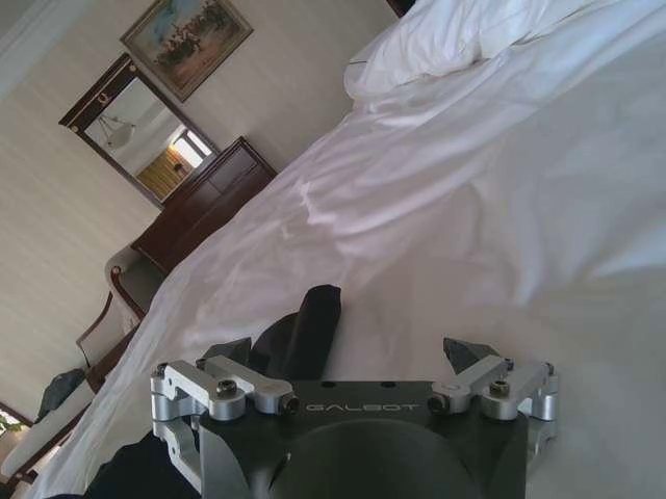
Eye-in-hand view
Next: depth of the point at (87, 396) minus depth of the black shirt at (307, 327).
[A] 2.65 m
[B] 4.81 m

[A] 2.65 m

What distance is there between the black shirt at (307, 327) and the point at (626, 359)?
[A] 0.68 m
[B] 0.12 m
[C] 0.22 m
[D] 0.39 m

[C] 0.22 m

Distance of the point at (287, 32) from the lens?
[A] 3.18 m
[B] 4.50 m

[A] 3.18 m

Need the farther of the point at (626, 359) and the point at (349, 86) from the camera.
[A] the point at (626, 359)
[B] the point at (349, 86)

[B] the point at (349, 86)

